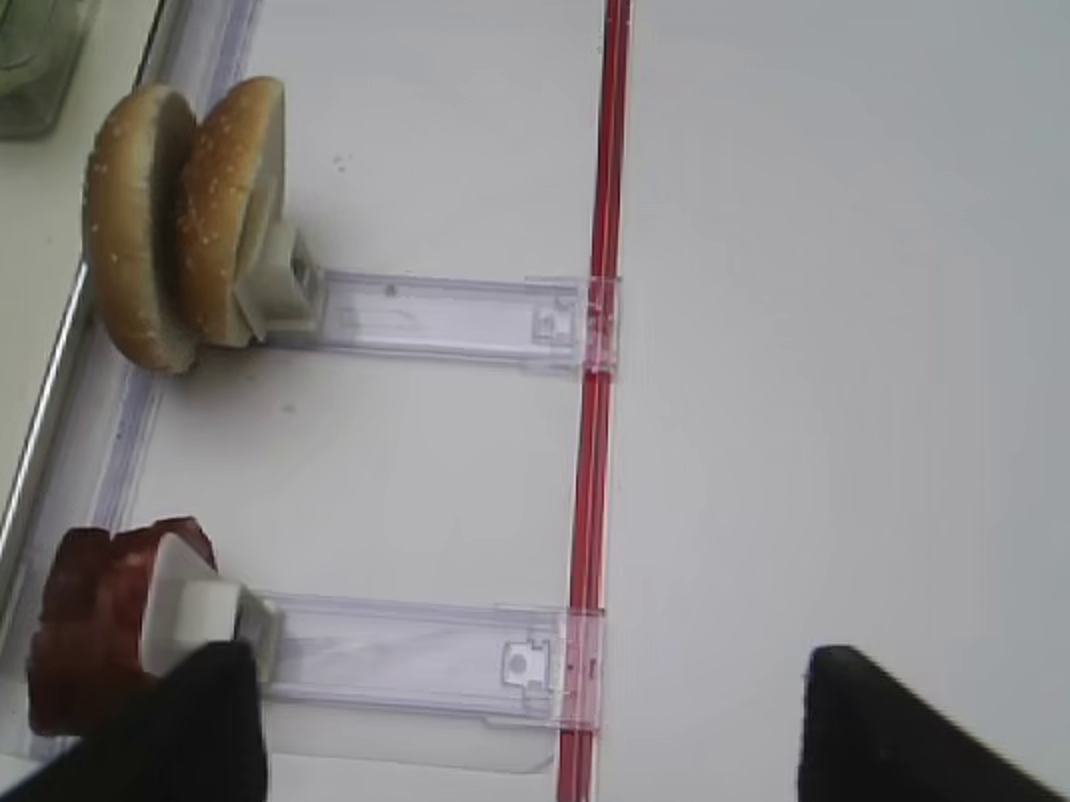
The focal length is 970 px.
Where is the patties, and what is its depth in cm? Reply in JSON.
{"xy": [99, 609], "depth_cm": 26.3}
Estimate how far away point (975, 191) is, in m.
0.39
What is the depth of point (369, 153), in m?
0.40
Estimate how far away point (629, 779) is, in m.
0.30
